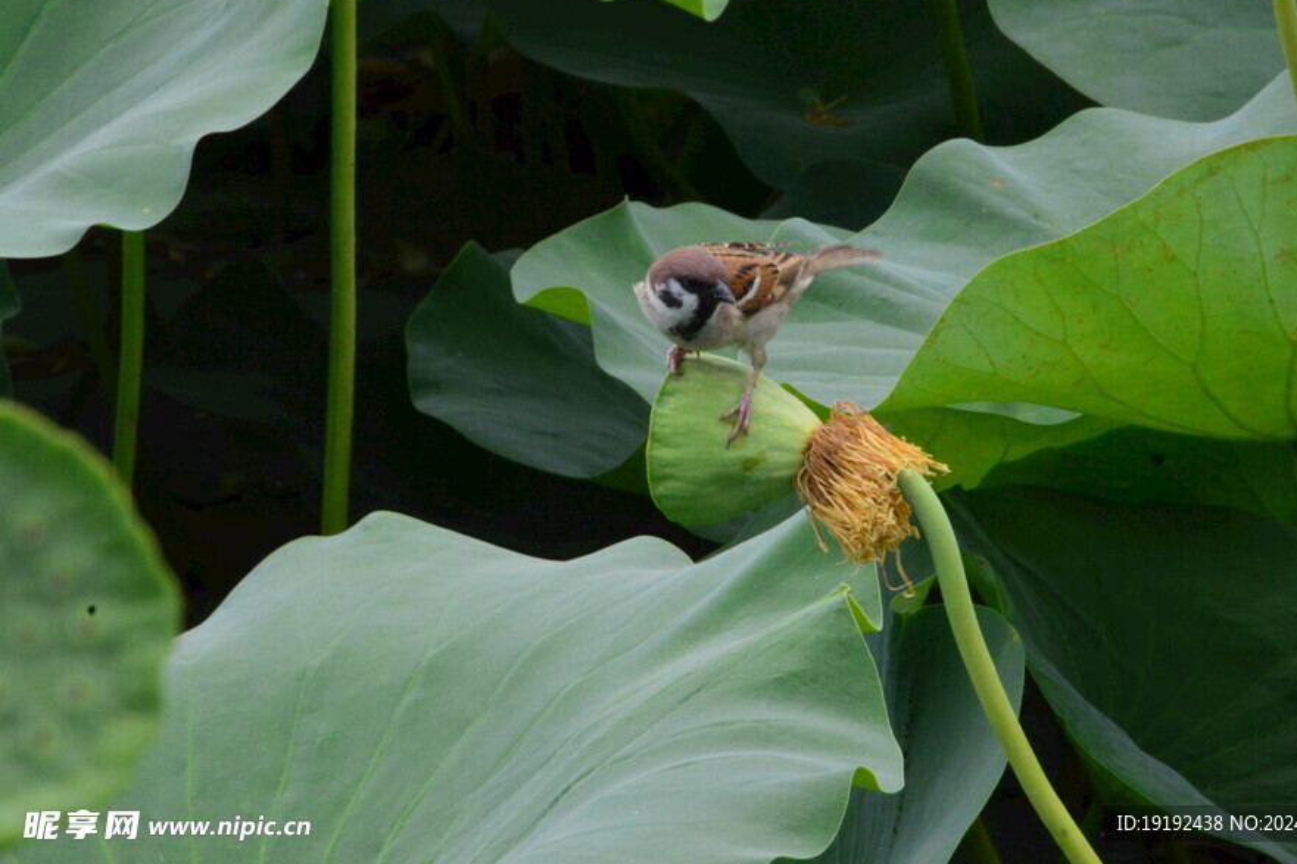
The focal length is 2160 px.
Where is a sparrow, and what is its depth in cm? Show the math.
Pixel: (733, 299)
Opposite edges: (654, 326), (872, 250)
Span in pixels = √((872 − 654)² + (326 − 250)²) = 231 px
Physical span ≈ 11.4 cm
Distance from the camera = focal length × physical span ÷ span in pixels = 2160 × 11.4 ÷ 231 = 106.6 cm
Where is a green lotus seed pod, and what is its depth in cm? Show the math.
Pixel: (707, 449)
Opposite edges: (649, 487), (800, 399)
Span in pixels = √((800 − 649)² + (487 − 399)²) = 175 px
Physical span ≈ 7.2 cm
Distance from the camera = focal length × physical span ÷ span in pixels = 2160 × 7.2 ÷ 175 = 88.9 cm
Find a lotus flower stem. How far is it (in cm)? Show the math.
Pixel: (988, 673)
Opposite edges: (906, 468), (1072, 863)
Span in pixels = √((1072 − 906)² + (863 − 468)²) = 428 px
Physical span ≈ 17.1 cm
Distance from the camera = focal length × physical span ÷ span in pixels = 2160 × 17.1 ÷ 428 = 86.3 cm
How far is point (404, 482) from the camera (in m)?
1.591
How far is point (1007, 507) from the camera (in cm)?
126.9
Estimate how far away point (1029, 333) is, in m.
1.040
